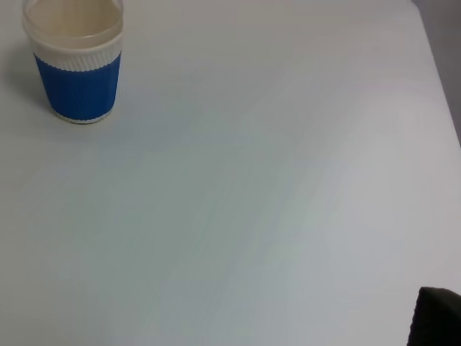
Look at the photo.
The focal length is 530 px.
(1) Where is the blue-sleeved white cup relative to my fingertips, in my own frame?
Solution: left: 2.4 in, up: 1.3 in, forward: 9.2 in
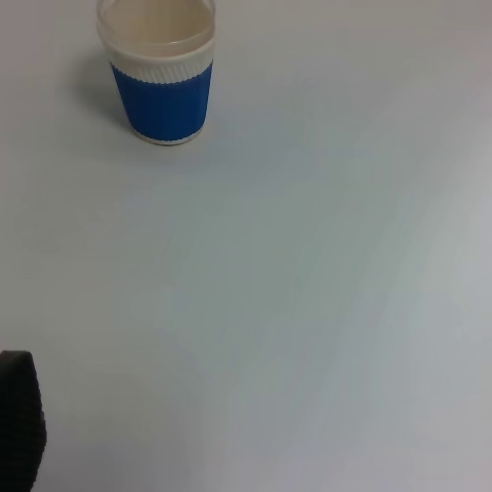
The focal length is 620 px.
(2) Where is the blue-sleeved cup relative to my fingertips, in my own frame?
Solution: left: 2.4 in, up: 1.3 in, forward: 9.1 in
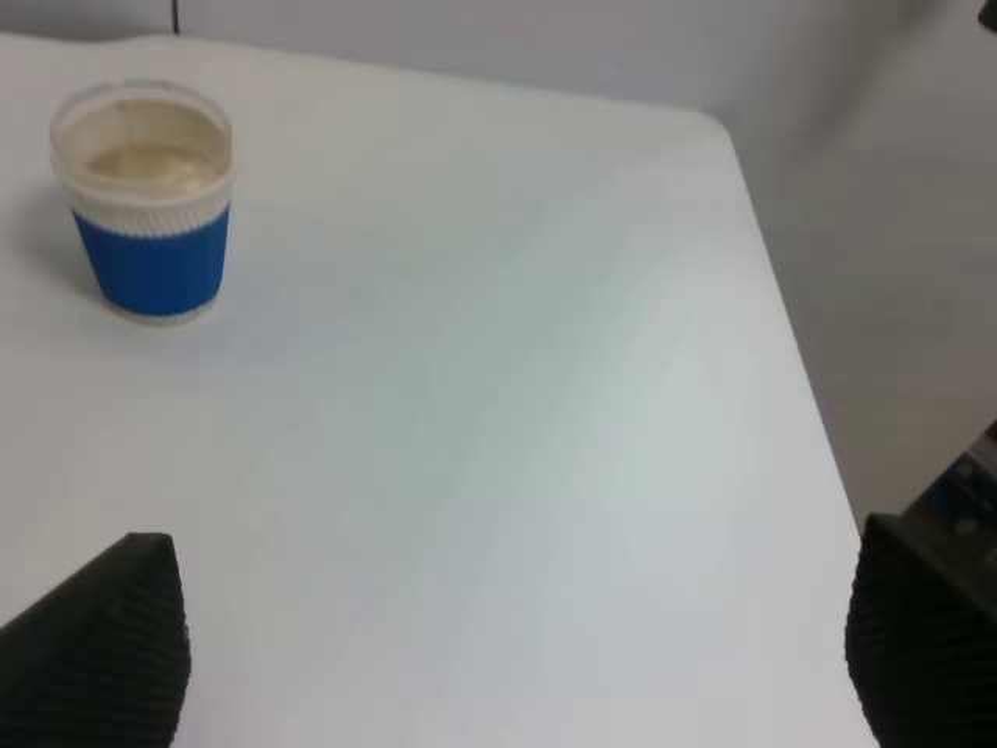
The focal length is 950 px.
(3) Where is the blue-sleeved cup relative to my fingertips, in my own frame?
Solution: left: 4.5 in, up: 0.1 in, forward: 8.9 in
